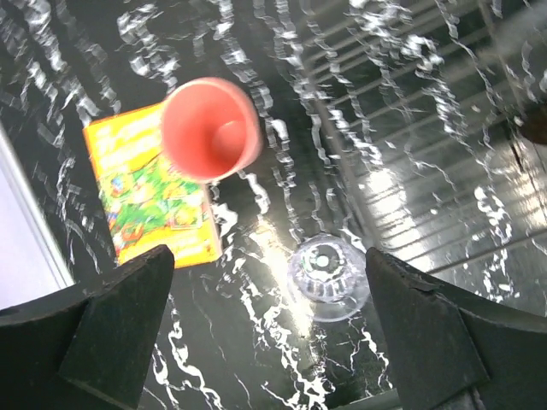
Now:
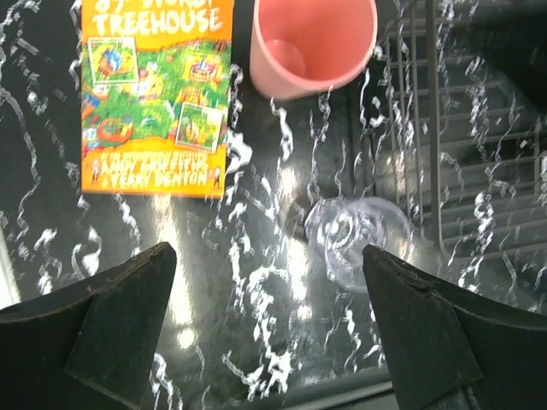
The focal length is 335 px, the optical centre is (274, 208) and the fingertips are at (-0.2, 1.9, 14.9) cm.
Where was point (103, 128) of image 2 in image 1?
[124, 232]
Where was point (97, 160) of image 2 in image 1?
[126, 255]
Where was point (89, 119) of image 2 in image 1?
[114, 229]
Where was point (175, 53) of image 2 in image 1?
[154, 165]
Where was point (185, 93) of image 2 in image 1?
[169, 190]
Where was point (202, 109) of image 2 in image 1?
[183, 198]
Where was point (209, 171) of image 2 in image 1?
[201, 242]
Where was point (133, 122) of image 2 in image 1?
[141, 222]
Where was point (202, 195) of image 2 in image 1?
[201, 262]
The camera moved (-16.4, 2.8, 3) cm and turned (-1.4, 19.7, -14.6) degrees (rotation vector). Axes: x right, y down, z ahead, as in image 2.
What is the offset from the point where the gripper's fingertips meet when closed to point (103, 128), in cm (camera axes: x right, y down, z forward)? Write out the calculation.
Same point in image 1: (124, 232)
Lens distortion: small
Without the rotation = (124, 232) rotated by (1.4, -19.7, 14.6) degrees = (-47, 163)
Parallax in x = -47 − 103 = -150 px
Pixels from centre = -47 − 274 = -321 px
Depth = (focal length × move right − pixels from centre × move ahead) / parallax = (335 × (-16.4) − (-321) × 3) / (-150) = (-5494 − (-963)) / (-150) = -4531 / (-150) = 30.2 cm
Right of the camera ≈ -15.6 cm
Down from the camera ≈ -7.3 cm
Offset = (right, down, depth) − fingertips = (-15.6, -7.3, 30.2) − (-0.2, 1.9, 14.9) = (-15.4, -9.2, 15.3) cm
Between the fingers? no
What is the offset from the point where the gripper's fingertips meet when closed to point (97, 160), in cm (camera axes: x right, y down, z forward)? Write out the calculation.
Same point in image 1: (126, 255)
Lens distortion: small
Without the rotation = (126, 255) rotated by (1.4, -19.7, 14.6) degrees = (-51, 192)
Parallax in x = -51 − 97 = -148 px
Pixels from centre = -51 − 274 = -325 px
Depth = (focal length × move right − pixels from centre × move ahead) / parallax = (335 × (-16.4) − (-325) × 3) / (-148) = (-5494 − (-975)) / (-148) = -4519 / (-148) = 30.5 cm
Right of the camera ≈ -16.4 cm
Down from the camera ≈ -4.4 cm
Offset = (right, down, depth) − fingertips = (-16.4, -4.4, 30.5) − (-0.2, 1.9, 14.9) = (-16.2, -6.3, 15.6) cm
Between the fingers? no
